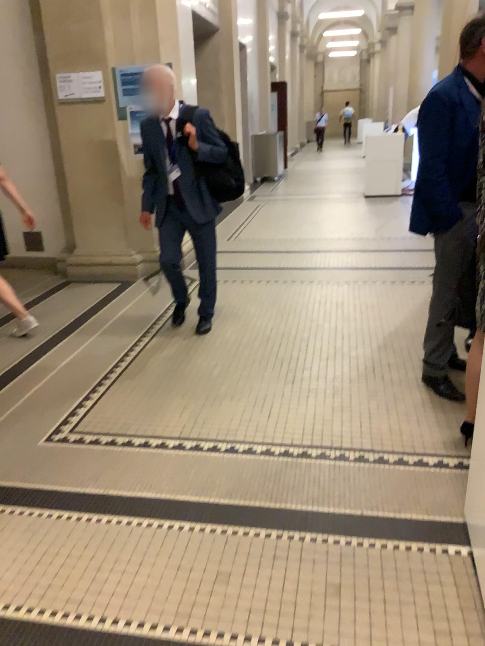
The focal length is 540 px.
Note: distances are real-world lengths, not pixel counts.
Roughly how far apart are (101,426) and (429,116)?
7.07 feet

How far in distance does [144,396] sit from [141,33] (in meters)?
3.37

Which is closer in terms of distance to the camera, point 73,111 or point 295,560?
point 295,560

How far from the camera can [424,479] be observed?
85.8 inches

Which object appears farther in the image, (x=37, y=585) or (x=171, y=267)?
(x=171, y=267)

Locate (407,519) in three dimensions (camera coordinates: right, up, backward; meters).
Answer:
(0.60, -0.74, -1.96)

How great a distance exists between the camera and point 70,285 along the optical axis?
195 inches

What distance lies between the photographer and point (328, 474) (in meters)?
2.24

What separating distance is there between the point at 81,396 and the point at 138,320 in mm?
1135

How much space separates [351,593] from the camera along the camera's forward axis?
1.68 metres

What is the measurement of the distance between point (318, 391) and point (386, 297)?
1.69 m

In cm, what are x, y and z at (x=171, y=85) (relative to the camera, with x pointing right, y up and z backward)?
(-43, 142, -334)

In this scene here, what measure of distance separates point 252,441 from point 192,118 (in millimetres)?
2038

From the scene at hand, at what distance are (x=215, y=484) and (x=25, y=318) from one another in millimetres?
2440

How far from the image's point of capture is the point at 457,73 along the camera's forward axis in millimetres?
2555

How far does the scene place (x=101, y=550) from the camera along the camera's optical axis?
6.19 ft

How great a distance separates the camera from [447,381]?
2797 mm

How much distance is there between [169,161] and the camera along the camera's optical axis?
11.1 ft

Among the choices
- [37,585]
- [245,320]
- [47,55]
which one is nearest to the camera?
[37,585]

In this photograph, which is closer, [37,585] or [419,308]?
[37,585]

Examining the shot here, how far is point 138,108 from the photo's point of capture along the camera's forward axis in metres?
4.32

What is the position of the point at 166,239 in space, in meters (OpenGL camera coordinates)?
(-0.50, 0.51, -3.61)

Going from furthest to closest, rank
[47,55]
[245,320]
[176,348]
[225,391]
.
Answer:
[47,55]
[245,320]
[176,348]
[225,391]
